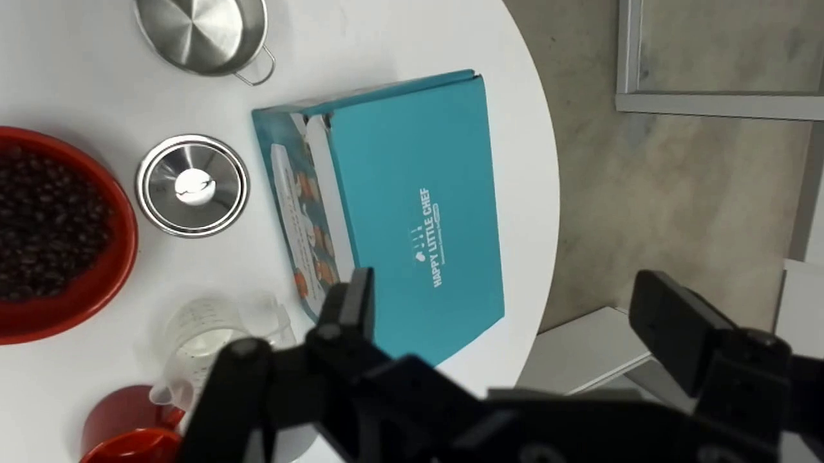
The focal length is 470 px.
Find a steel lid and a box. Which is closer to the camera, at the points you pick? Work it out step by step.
Steel lid: at (193, 179), depth ≈ 43.7 cm
Box: at (376, 152), depth ≈ 32.8 cm
Comparison: 32.8 < 43.7
Closer to the camera: box
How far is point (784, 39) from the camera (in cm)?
228.4
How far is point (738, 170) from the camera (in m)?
2.401
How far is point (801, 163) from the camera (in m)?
2.701
